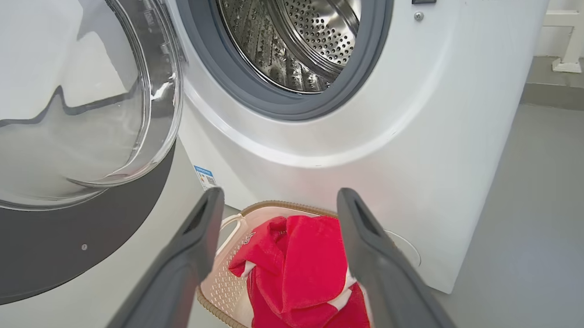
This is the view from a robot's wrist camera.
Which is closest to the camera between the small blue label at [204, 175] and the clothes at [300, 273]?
clothes
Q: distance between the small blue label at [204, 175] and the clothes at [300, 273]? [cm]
39.6
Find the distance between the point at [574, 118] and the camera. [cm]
89.8
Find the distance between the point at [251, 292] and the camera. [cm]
50.4
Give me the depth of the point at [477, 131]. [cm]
32.1
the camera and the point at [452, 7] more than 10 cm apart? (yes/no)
Yes
